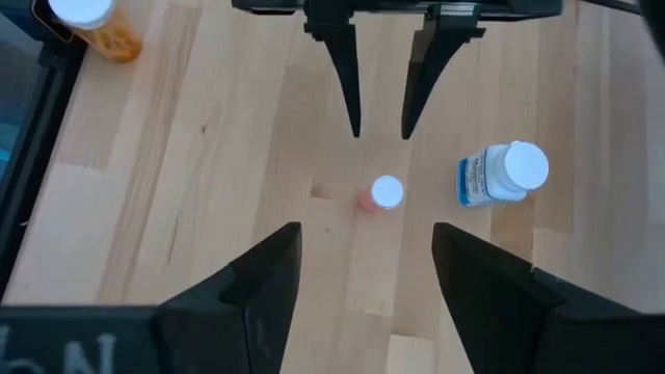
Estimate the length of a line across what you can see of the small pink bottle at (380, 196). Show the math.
Actual size ≈ 2.4 cm
Edge pixels: (372, 186), (391, 209)
Apparent size = √((391 - 372)² + (209 - 186)²) = 30 px
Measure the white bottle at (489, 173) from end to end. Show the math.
Actual size ≈ 8.3 cm
Edge pixels: (456, 177), (548, 167)
Apparent size = √((548 - 456)² + (177 - 167)²) = 93 px
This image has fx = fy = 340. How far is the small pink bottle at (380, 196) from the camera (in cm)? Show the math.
Distance from the camera = focal length · actual size / apparent size = 340 · 2.4 / 30 = 27.2 cm
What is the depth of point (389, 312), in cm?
31.3
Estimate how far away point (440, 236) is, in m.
0.102
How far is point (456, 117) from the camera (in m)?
0.361
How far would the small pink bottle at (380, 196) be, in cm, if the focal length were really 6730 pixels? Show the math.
Distance from the camera = focal length · actual size / apparent size = 6730 · 2.4 / 30 = 538.4 cm
